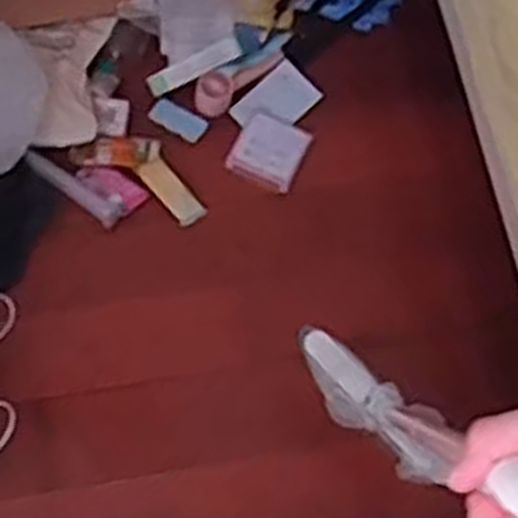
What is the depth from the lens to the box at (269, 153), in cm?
150.8
